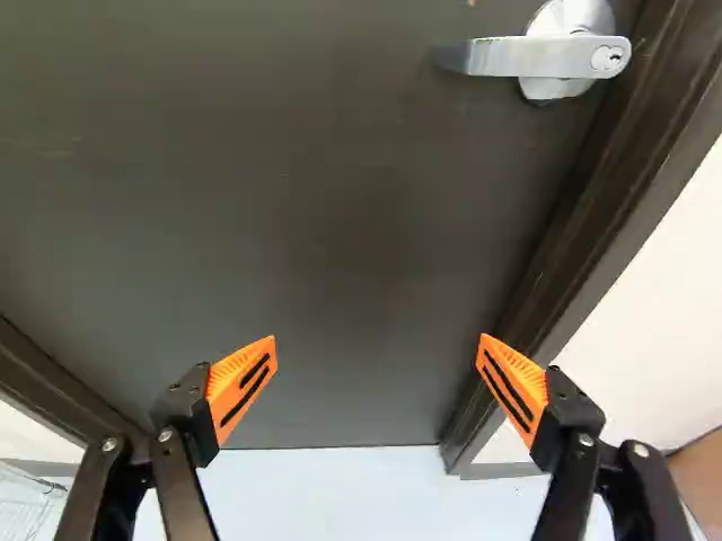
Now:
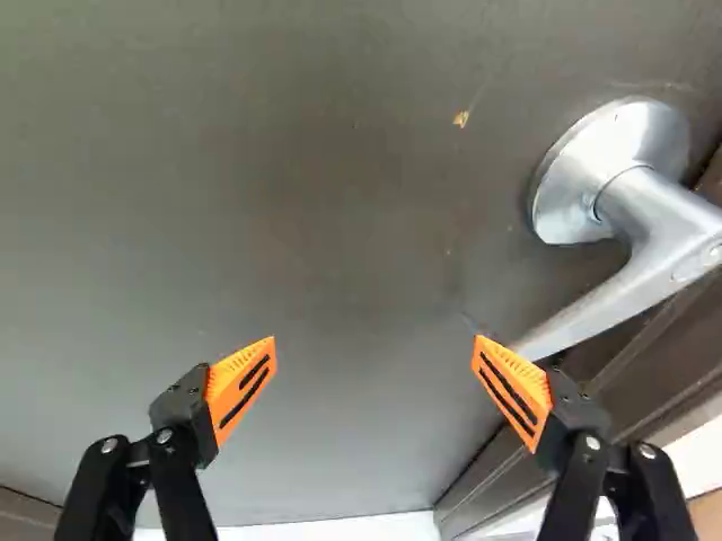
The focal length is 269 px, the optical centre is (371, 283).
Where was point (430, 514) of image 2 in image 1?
[436, 448]
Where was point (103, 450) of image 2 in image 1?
on the gripper
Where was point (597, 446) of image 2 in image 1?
on the gripper
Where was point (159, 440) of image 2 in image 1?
on the gripper
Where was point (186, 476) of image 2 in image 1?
on the gripper
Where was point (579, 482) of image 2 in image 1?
on the gripper
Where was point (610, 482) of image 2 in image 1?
on the gripper
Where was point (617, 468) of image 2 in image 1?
on the gripper
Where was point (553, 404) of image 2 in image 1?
on the gripper
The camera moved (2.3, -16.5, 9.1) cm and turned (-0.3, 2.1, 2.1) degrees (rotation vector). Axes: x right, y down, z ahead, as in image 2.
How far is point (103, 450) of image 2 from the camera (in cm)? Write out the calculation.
Match in image 1: it moves with the camera, so can't triangulate
Estimated depth ≈ 9.6 cm
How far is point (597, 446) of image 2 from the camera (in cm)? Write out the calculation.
Match in image 1: it moves with the camera, so can't triangulate
Estimated depth ≈ 10.0 cm
